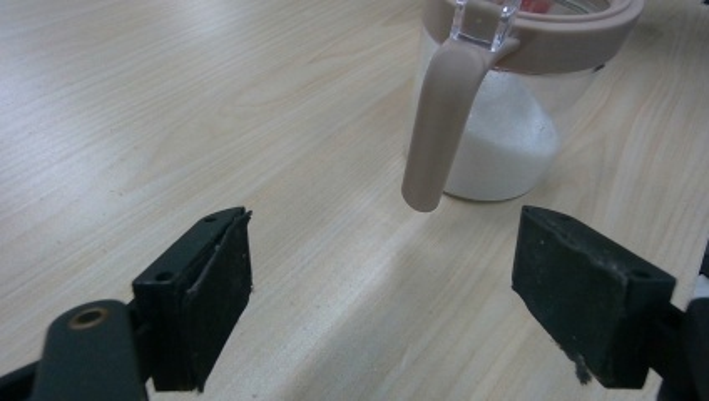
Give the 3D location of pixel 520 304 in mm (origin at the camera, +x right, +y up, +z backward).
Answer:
(72, -45, -156)

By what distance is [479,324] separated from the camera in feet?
0.49

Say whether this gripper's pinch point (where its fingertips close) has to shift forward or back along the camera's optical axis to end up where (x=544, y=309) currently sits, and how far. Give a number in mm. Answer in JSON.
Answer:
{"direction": "back", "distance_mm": 27}

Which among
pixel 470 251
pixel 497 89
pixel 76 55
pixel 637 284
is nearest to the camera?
pixel 637 284

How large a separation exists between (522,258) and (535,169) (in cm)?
10.3

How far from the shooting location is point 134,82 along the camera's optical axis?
25.5cm

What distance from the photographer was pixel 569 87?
140 millimetres

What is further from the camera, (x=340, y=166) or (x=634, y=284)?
(x=340, y=166)

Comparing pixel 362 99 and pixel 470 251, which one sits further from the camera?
pixel 362 99

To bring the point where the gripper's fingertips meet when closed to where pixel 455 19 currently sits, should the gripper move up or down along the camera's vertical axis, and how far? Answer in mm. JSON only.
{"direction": "up", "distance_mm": 66}

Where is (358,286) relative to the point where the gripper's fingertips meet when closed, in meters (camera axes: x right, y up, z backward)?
(-0.008, -0.031, -0.047)

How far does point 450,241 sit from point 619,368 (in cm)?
10.9

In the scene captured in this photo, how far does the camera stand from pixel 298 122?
0.755 ft

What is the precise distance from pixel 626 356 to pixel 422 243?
11.0 cm

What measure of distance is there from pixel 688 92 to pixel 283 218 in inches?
11.58

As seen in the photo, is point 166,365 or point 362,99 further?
point 362,99

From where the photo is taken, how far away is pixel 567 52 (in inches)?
4.79

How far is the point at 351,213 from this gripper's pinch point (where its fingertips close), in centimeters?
7.3

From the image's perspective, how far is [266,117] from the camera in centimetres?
23.3

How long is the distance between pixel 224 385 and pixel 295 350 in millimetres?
28

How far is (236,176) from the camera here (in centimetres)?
20.1

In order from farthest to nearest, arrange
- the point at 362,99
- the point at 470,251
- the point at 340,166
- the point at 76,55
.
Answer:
the point at 76,55, the point at 362,99, the point at 340,166, the point at 470,251

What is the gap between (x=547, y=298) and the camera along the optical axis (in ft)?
0.28

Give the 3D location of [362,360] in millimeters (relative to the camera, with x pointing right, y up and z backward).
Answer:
(3, -62, -141)

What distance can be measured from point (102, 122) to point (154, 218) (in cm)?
9.3

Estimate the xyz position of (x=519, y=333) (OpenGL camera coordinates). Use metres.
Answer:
(0.068, -0.055, -0.149)

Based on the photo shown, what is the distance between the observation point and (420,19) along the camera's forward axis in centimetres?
32.4
